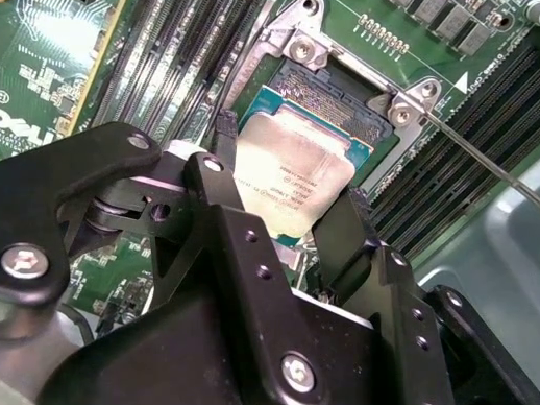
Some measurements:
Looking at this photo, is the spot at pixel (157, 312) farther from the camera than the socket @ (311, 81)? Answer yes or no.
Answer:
No
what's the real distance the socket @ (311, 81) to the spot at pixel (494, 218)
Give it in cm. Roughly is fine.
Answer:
Just about 11 centimeters.
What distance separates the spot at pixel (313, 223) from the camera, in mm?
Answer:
Maybe 157 millimeters.
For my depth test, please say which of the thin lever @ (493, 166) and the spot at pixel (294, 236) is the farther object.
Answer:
The spot at pixel (294, 236) sits farther back.
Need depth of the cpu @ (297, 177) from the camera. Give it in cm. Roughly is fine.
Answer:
Its depth is about 15 centimeters.
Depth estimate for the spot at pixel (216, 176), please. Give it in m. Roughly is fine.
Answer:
I'd say 0.11 meters.
